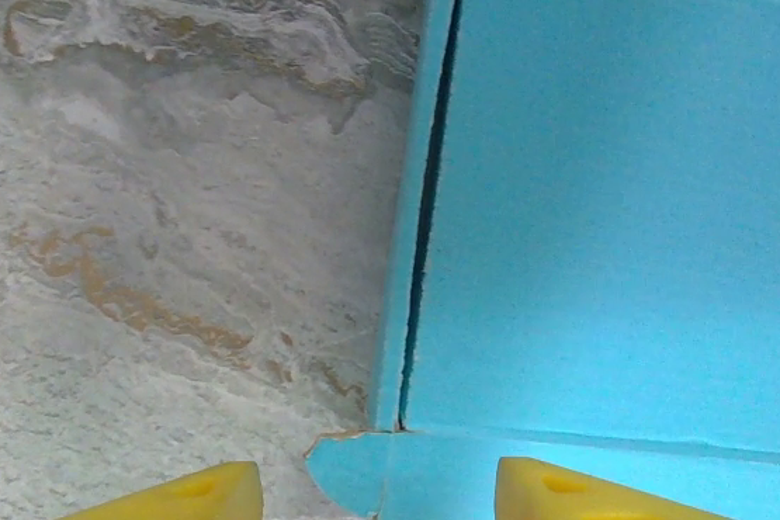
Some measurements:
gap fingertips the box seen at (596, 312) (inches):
3.5
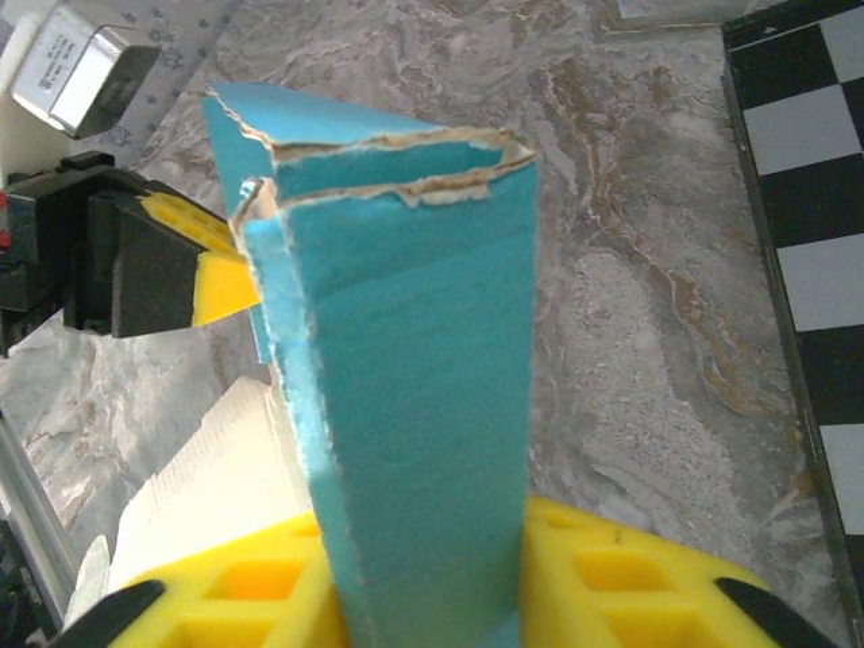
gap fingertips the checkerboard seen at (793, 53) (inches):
11.8
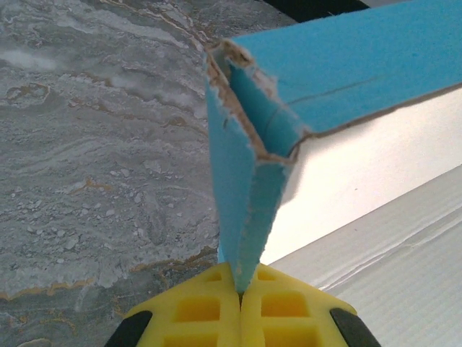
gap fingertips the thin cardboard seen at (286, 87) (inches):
2.6
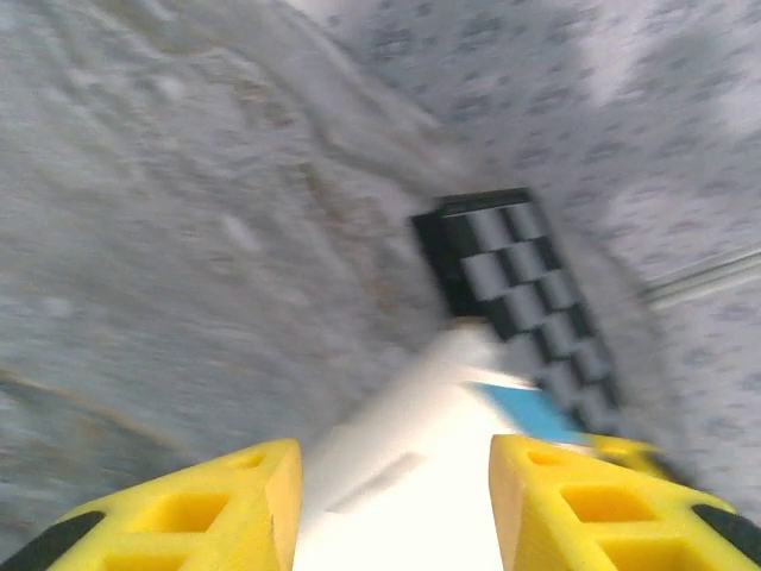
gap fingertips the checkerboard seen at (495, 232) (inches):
15.0
